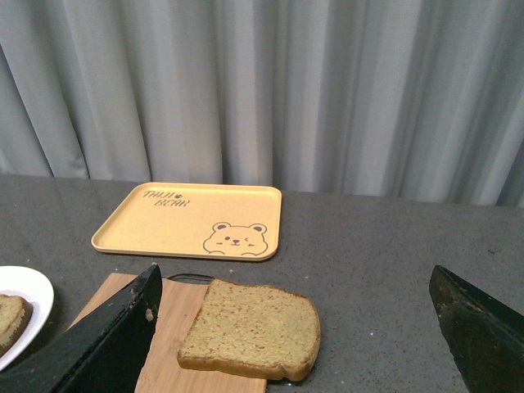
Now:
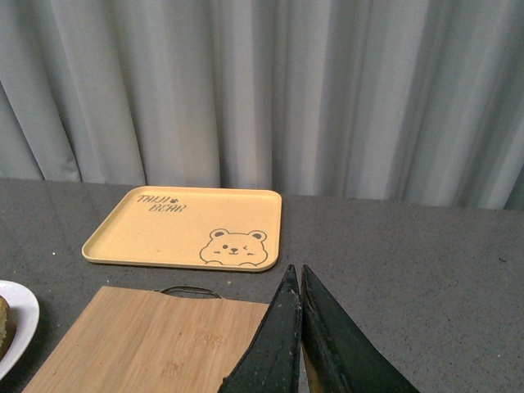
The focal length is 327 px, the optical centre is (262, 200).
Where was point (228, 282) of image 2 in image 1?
[230, 271]
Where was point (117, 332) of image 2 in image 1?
hidden
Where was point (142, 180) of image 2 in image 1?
[147, 177]
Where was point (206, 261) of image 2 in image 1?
[209, 251]
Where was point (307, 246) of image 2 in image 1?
[305, 238]
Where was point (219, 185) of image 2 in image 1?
[222, 181]
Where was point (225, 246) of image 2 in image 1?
[227, 238]
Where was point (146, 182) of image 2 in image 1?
[151, 179]
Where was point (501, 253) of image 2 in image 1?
[491, 245]
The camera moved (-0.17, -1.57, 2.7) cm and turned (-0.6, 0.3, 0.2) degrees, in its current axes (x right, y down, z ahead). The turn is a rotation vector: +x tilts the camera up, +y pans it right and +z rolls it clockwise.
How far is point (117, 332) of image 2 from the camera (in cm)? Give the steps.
Same point in image 1: hidden, so can't triangulate
Estimated depth ≈ 37.6 cm
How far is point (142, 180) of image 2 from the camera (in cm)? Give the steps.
Same point in image 1: (147, 177)
Lens distortion: small
Corrected for the turn = (147, 177) rotated by (0.6, -0.3, -0.2) degrees = (145, 174)
Shift in y = 174 − 180 = -6 px, too small to triangulate
Estimated depth ≈ 71.8 cm
